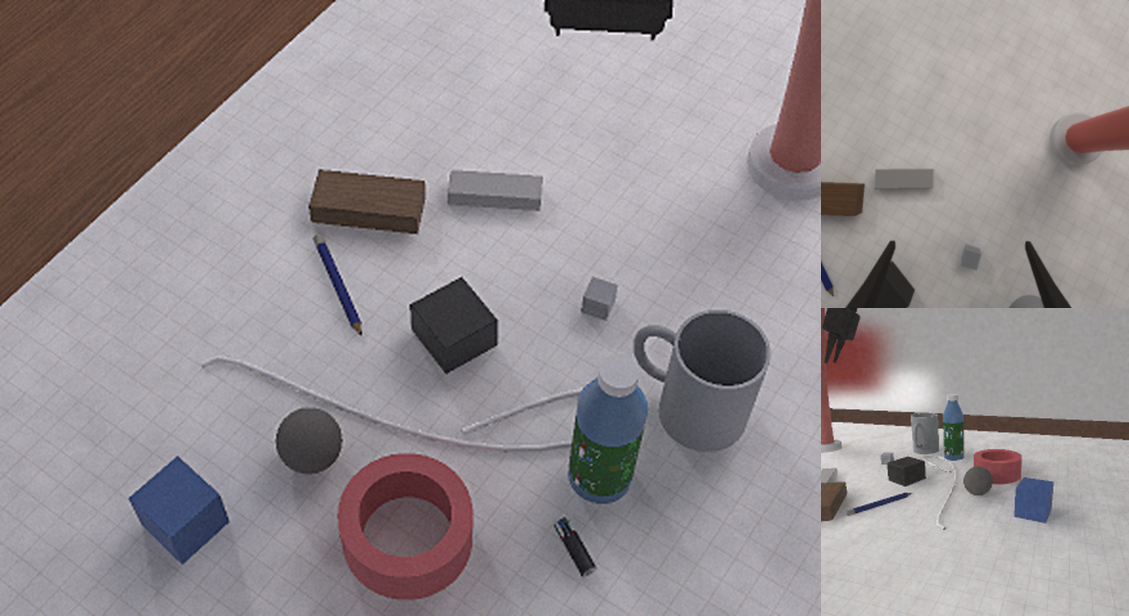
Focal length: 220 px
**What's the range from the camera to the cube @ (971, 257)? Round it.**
Estimated at 35 cm.

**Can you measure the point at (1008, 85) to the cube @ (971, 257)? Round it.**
roughly 30 cm

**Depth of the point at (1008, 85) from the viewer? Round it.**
39 cm from the camera.

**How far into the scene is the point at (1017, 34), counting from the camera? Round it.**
40 cm or so.

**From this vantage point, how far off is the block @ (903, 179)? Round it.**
Depth: 35 cm.

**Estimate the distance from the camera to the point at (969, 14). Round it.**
Approximately 40 cm.

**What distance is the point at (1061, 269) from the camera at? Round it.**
The camera is 38 cm from the point at (1061, 269).

